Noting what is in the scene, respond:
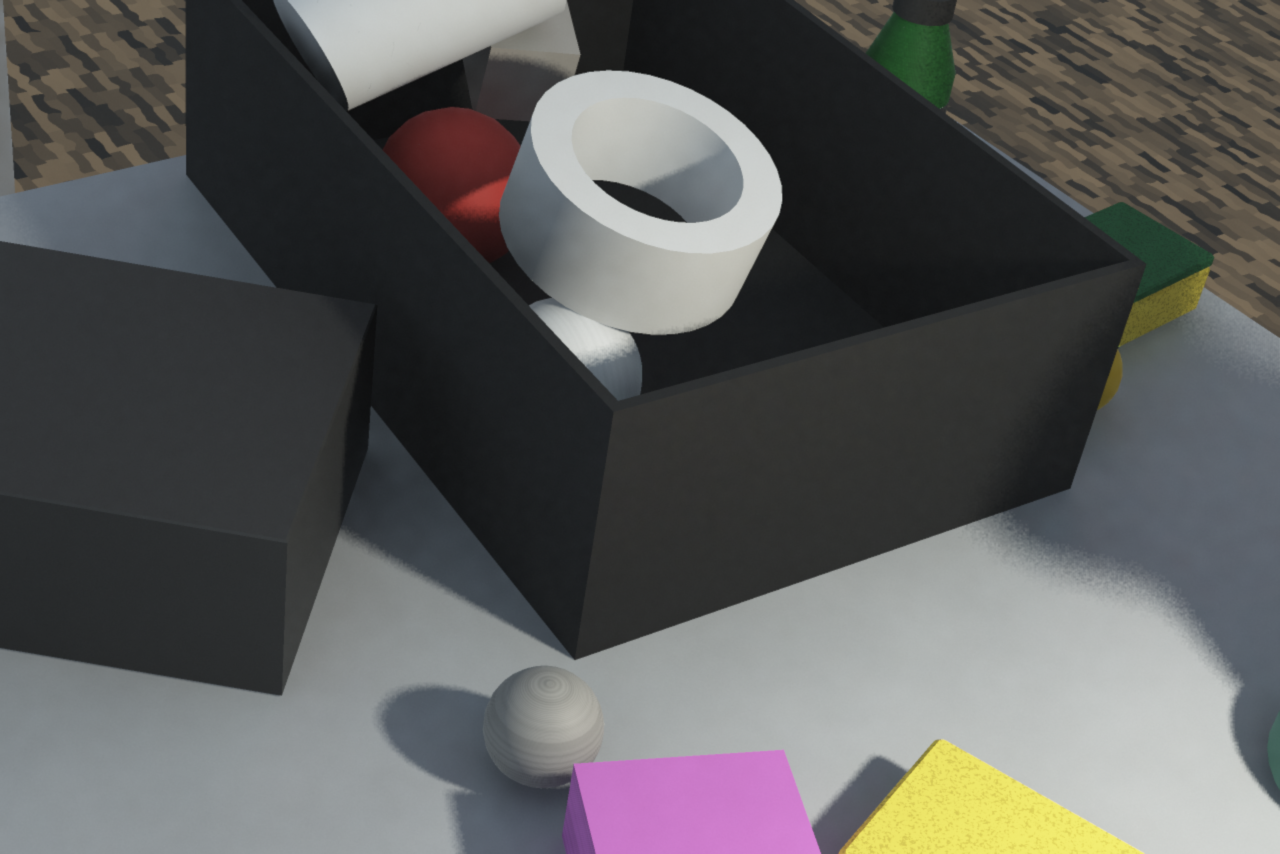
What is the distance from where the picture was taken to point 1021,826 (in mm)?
697

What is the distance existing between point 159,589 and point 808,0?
2.569m

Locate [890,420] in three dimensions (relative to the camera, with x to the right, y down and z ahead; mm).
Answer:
(99, -3, 792)

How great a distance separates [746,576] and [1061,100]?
7.606ft

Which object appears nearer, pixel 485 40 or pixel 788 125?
pixel 485 40

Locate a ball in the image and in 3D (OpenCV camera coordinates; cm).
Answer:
(542,726), at (-3.3, 10.3, 69.0)

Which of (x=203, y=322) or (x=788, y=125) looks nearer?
(x=203, y=322)

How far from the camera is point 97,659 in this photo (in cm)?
73.3

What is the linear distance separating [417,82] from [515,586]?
13.93 inches

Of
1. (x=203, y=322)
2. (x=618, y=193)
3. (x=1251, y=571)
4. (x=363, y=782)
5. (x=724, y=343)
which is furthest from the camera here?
(x=618, y=193)

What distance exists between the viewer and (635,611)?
0.773 meters

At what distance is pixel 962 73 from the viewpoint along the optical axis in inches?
118.33

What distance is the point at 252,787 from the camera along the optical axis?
0.699 meters

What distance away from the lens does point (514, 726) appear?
2.270ft

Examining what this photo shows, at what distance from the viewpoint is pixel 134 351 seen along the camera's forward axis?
0.763 metres

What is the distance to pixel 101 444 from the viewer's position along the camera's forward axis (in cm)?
71.7

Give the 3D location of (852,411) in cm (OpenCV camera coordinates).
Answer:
(8.2, -0.6, 77.5)

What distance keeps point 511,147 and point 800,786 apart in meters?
0.349
